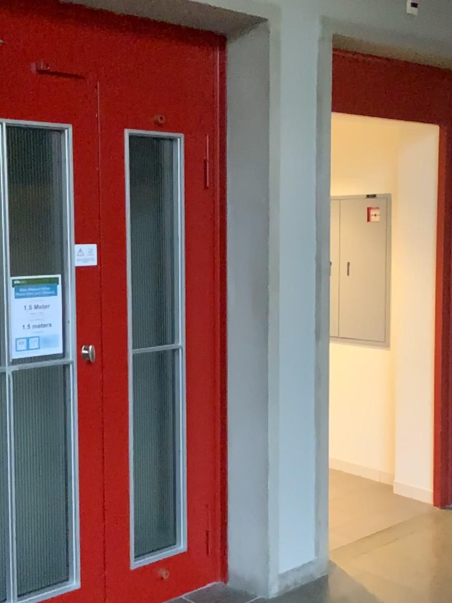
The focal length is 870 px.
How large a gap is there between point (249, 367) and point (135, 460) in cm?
62

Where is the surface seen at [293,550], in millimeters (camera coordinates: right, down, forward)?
(296, 1082, 3789)

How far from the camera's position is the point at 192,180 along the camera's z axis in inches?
142

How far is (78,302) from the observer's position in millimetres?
3265

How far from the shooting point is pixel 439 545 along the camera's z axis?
4.20 m

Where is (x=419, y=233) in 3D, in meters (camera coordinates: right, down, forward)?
(1.08, -0.38, 4.82)

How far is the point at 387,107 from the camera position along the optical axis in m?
4.27

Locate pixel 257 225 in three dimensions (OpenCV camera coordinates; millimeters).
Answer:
(132, -322, 3648)

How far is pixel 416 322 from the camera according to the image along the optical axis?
16.1ft

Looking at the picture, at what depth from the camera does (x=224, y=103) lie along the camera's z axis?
3.61 m

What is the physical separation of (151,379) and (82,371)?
390mm

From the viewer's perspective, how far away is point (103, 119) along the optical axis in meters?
3.28

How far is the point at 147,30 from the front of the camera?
11.1 ft

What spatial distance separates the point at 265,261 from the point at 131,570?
4.53 ft

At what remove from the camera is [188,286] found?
3.65 metres
